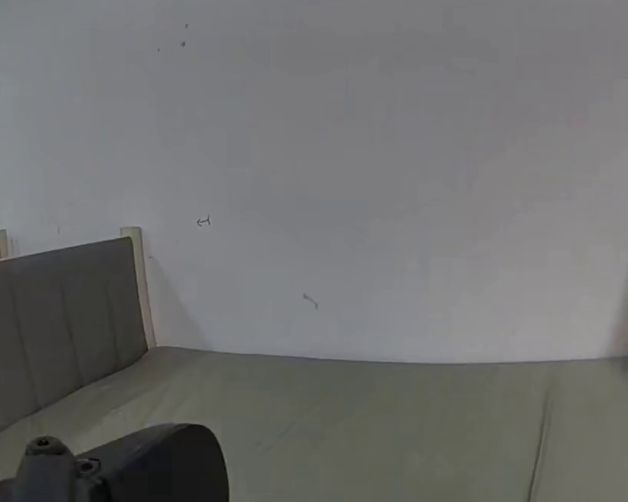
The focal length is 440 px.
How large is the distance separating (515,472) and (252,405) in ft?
1.92

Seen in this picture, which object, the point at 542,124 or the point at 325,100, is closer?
the point at 542,124

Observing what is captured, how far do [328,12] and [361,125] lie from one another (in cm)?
33.8

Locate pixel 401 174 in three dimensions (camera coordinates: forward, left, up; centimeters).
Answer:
(107.3, -21.7, 19.3)

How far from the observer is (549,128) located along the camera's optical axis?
3.033ft

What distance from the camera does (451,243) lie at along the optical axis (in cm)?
105.4

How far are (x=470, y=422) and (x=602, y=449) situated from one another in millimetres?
266

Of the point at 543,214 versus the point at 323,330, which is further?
the point at 323,330

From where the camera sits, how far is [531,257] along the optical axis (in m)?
0.99

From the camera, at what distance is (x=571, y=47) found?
2.849ft

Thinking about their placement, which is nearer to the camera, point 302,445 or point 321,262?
point 302,445

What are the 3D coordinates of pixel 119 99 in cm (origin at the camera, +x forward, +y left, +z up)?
(136.1, 68.8, 47.9)

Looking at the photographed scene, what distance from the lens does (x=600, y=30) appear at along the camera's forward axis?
831 millimetres

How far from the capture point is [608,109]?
0.86m

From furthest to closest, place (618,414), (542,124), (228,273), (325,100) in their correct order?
(228,273)
(325,100)
(542,124)
(618,414)

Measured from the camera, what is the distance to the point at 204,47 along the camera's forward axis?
1.23 metres

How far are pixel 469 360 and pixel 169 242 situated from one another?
95.5cm

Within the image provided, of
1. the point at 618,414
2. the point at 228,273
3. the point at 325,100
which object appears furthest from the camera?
the point at 228,273

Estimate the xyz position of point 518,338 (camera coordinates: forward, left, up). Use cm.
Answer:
(102.7, -51.8, -23.8)

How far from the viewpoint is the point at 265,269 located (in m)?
1.25

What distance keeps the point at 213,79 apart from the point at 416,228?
28.96 inches

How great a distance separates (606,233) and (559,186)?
0.18 m

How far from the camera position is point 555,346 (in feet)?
3.26
